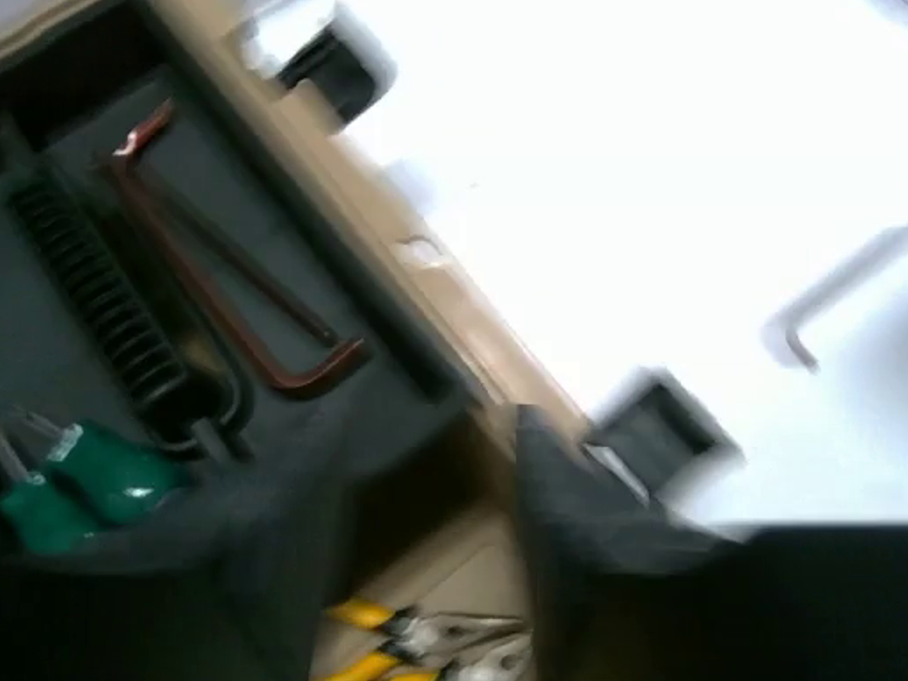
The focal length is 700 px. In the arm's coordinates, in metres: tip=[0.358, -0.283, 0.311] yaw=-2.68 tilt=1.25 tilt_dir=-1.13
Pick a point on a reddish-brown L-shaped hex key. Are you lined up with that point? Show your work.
Reddish-brown L-shaped hex key: pixel (149, 204)
Going straight down, the gripper lands at: (426, 541)
Error right in the image ≈ -0.144 m
Error up in the image ≈ 0.154 m
Image right, in the arm's axes = (cos(yaw), sin(yaw)) = (cos(-2.68), sin(-2.68)) = (-0.895, -0.445)
Image up, in the arm's axes = (-sin(yaw), cos(yaw)) = (0.445, -0.895)
Move = error right × image right + error up × image up = -0.144 × (-0.895, -0.445) + 0.154 × (0.445, -0.895) = (0.197, -0.074) m
Goal = tip + move = (0.358, -0.283) + (0.197, -0.074) = (0.555, -0.357) m
Length of the move = √(0.197² + (-0.074)²) = 0.210 m
Lined up (within 0.02 m)? 0.210 ≥ 0.02, so no
